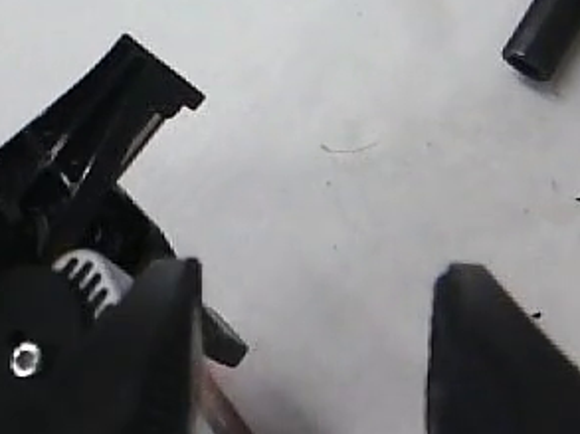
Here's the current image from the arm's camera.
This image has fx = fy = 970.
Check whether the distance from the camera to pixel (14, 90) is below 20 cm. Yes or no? no
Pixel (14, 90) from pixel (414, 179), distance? They're about 21 cm apart.
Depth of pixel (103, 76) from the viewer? The camera is 23 cm from pixel (103, 76).
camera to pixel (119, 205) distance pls Maybe 24 cm.
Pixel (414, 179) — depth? I'd estimate 32 cm.
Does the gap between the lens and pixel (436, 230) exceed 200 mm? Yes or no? yes
